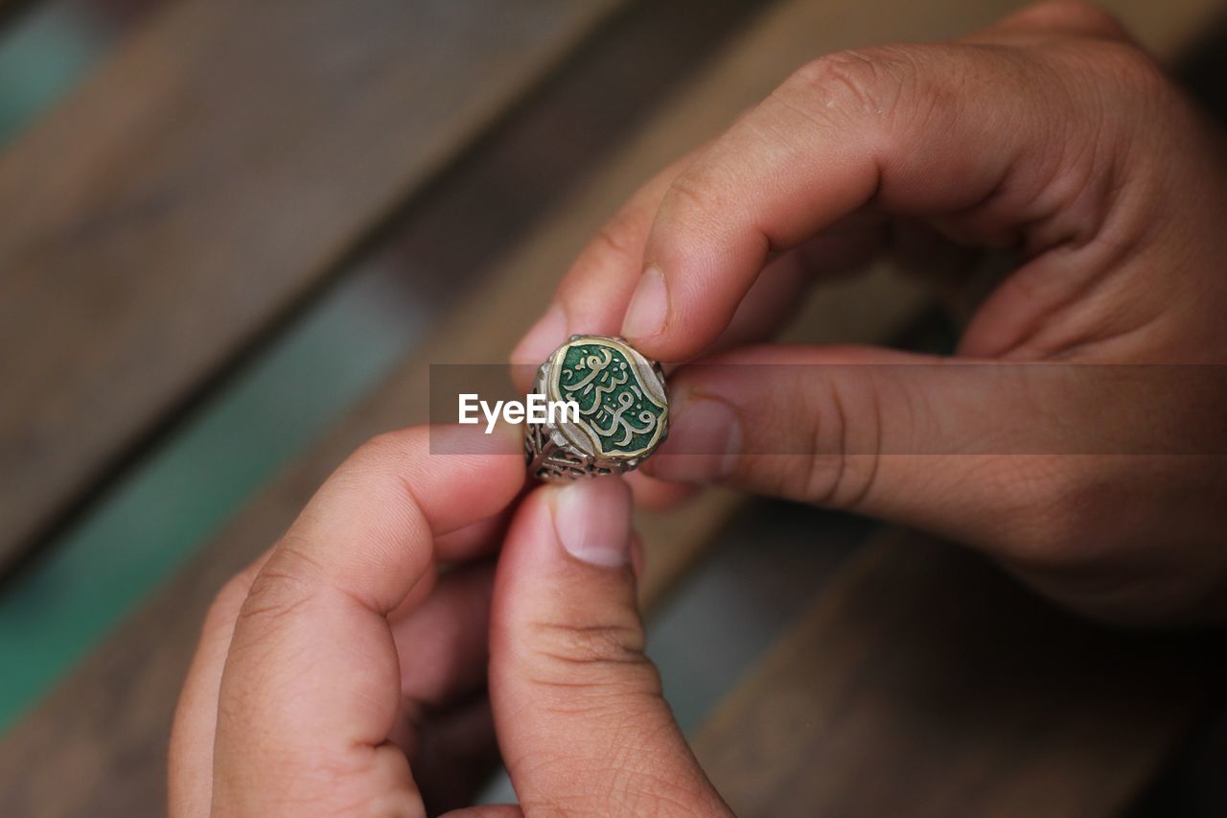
Input: Looking at this photo, would you say the spot at pixel (115,290) is nearer to the camera than the green gemstone at pixel (610,398)?
Output: no
Input: I want to know how far the ring at pixel (596,410) is from the camera. Use centimetres.
Output: 20.6 cm
Input: Where along the depth axis is the spot at pixel (339,642), counting from the camera, in centimetres?
Output: 18.6 cm
Input: The spot at pixel (563,421) and the spot at pixel (3,331): how much farther off is the second one, in centimetres?
Output: 6.8 cm
Input: Length of the straight line joining the ring at pixel (596,410) and the green gemstone at pixel (610,398), in centimetres?
Output: 0.3 cm
Input: Not the pixel distance, the real one: how far is the spot at pixel (563,421) from the spot at pixel (339,642), in centimetres?
Output: 4.4 cm
